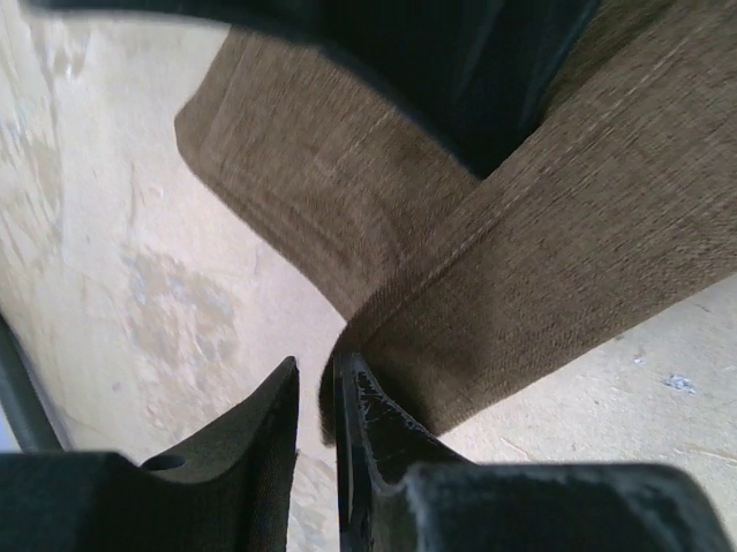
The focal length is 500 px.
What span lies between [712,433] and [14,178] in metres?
0.360

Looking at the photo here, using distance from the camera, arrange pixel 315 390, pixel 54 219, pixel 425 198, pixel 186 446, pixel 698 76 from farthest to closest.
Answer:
pixel 54 219, pixel 315 390, pixel 425 198, pixel 698 76, pixel 186 446

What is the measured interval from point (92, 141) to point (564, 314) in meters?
0.229

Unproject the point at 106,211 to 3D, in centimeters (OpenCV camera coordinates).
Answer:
(-13.8, -3.4, 25.5)

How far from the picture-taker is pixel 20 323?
0.353 metres

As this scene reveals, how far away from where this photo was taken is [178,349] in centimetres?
27.1

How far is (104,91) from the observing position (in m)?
0.224

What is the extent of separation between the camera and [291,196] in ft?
0.617

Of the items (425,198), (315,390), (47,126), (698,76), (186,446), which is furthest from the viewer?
(47,126)

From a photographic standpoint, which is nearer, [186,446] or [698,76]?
[186,446]

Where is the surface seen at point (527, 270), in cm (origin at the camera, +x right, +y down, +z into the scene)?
(4.4, -0.2, 14.1)

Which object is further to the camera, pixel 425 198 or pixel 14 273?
pixel 14 273

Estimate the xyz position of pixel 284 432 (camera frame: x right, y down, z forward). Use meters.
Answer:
(-0.017, 0.031, 0.098)

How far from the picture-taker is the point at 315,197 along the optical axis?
7.24 inches

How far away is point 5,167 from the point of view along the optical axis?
0.286 m

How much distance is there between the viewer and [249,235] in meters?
0.215

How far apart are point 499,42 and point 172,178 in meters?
0.165

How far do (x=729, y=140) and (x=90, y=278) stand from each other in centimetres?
30.2

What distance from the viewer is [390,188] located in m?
0.167

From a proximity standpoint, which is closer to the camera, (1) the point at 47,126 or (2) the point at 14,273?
(1) the point at 47,126

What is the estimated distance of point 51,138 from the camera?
10.04 inches

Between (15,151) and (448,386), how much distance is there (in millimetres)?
276

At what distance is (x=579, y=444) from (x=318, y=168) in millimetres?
135
